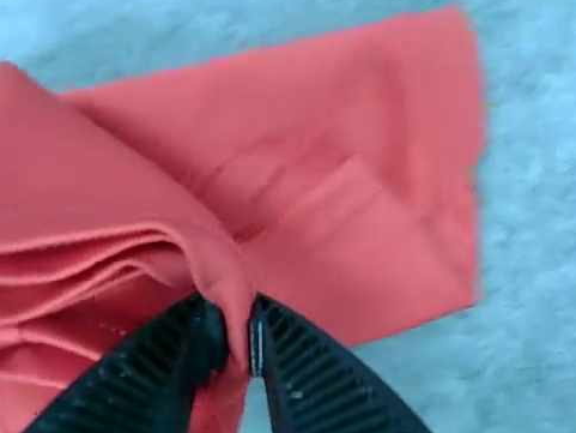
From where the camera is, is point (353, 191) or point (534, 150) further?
point (534, 150)

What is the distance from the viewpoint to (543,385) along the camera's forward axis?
26.4 cm

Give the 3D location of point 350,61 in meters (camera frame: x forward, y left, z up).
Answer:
(0.197, -0.022, 0.055)

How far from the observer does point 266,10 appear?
224 millimetres

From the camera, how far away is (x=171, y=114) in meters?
0.188

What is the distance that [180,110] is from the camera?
188 millimetres

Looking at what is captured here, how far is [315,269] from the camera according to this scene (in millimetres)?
202

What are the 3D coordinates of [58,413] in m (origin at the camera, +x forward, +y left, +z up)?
(0.086, 0.037, -0.032)

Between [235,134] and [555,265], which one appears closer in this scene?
[235,134]

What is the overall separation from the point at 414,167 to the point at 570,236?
100mm

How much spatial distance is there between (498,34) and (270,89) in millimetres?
114

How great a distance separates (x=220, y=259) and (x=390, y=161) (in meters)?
0.098

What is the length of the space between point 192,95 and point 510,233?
157mm

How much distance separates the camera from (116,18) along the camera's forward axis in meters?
0.214

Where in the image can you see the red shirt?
[363, 211]

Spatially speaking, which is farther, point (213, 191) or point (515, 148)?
point (515, 148)

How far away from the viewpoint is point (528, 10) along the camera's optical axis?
0.244m

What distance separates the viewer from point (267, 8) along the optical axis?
0.224 m
